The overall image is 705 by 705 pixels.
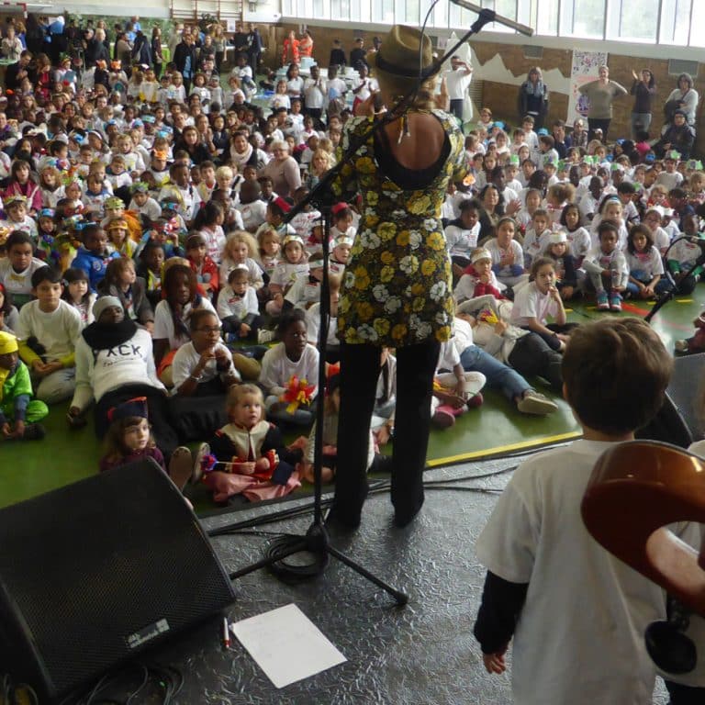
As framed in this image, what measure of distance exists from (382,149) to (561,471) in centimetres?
132

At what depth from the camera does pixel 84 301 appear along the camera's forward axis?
5043mm

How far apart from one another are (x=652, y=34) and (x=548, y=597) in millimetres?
14355

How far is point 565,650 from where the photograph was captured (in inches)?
59.6

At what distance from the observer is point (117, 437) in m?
3.42

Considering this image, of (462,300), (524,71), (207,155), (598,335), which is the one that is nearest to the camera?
(598,335)

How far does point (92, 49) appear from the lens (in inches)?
630

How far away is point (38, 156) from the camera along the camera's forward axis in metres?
8.88

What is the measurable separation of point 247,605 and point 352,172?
4.53 feet

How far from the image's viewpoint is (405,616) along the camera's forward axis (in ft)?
8.22

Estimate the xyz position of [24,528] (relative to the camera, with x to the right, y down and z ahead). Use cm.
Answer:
(-89, 48, 222)

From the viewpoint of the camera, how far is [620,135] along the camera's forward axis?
47.0 feet

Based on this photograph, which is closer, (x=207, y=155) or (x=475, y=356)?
(x=475, y=356)

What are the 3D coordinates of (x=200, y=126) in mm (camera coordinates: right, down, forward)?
(-1961, -2920, 10523)

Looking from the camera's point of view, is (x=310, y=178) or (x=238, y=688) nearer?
(x=238, y=688)

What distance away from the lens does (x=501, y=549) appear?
1.50 meters

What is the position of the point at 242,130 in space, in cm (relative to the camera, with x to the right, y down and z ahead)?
(-131, -266, 977)

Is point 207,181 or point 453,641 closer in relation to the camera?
point 453,641

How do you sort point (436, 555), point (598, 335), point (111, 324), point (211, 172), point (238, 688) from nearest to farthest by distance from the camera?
point (598, 335) < point (238, 688) < point (436, 555) < point (111, 324) < point (211, 172)

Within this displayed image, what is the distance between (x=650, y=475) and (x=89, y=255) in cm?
542

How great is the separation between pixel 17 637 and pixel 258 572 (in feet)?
2.91

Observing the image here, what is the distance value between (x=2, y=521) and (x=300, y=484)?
155 centimetres

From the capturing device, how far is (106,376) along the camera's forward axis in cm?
411
